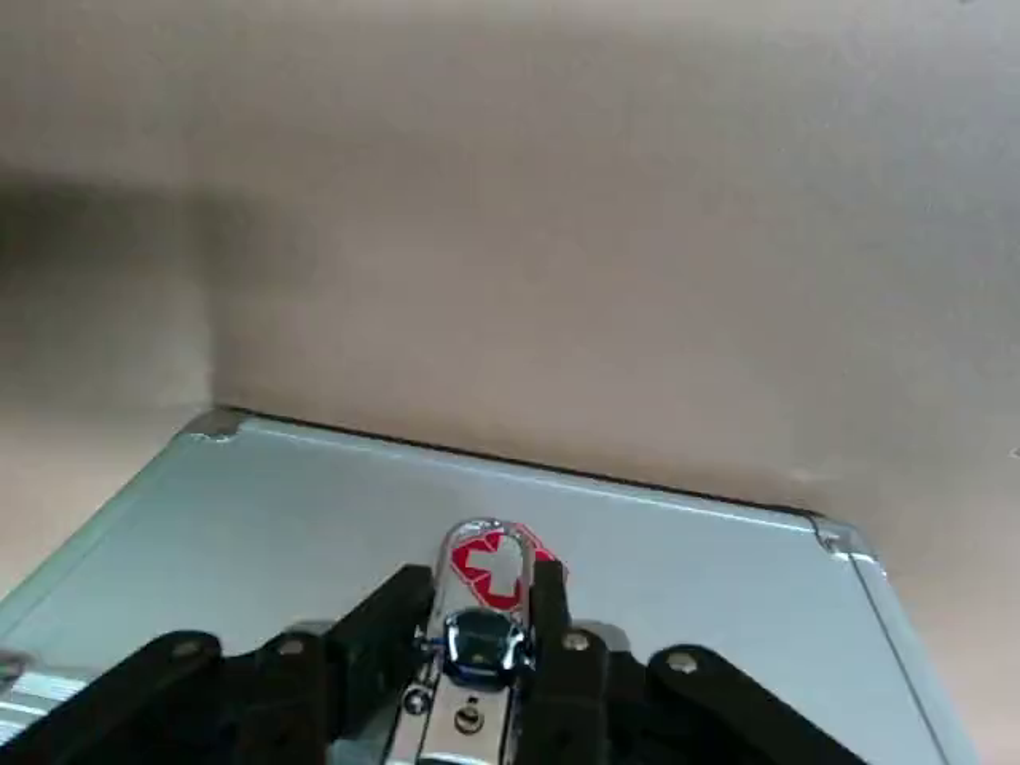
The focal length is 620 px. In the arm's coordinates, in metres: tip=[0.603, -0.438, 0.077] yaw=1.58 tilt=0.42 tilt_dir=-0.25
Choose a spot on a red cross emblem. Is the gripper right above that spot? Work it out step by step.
Red cross emblem: at (490, 566)
Where the gripper would land: (480, 591)
Error right in the picture ≈ 0.000 m
Error up in the picture ≈ -0.007 m (measured in the arm's xy plane; from this camera angle, the point appears above the landing spot)
Picture right, in the arm's axes = (cos(yaw), sin(yaw)) = (cos(1.58), sin(1.58)) = (-0.009, 1.000)
Picture up, in the arm's axes = (-sin(yaw), cos(yaw)) = (-1.000, -0.009)
Move = error right · picture right + error up · picture up = 0.000 · (-0.009, 1.000) + (-0.007) · (-1.000, -0.009) = (0.007, 0.000) m
Target = tip + move = (0.603, -0.438) + (0.007, 0.000) = (0.610, -0.438) m
Distance to move = √(0.007² + 0.000²) = 0.007 m
Lined up (within 0.02 m)? 0.007 < 0.02, so yes
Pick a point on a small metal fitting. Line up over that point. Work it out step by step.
Small metal fitting: at (480, 614)
Where the gripper would land: (480, 591)
Error right in the picture ≈ 0.003 m
Error up in the picture ≈ 0.009 m (measured in the arm's xy plane; from this camera angle, the point appears below the landing spot)
Picture right, in the arm's axes = (cos(yaw), sin(yaw)) = (cos(1.58), sin(1.58)) = (-0.009, 1.000)
Picture up, in the arm's axes = (-sin(yaw), cos(yaw)) = (-1.000, -0.009)
Move = error right · picture right + error up · picture up = 0.003 · (-0.009, 1.000) + 0.009 · (-1.000, -0.009) = (-0.009, 0.003) m
Target = tip + move = (0.603, -0.438) + (-0.009, 0.003) = (0.594, -0.435) m
Distance to move = √((-0.009)² + 0.003²) = 0.009 m
Lined up before moving (within 0.02 m)? 0.009 < 0.02, so yes
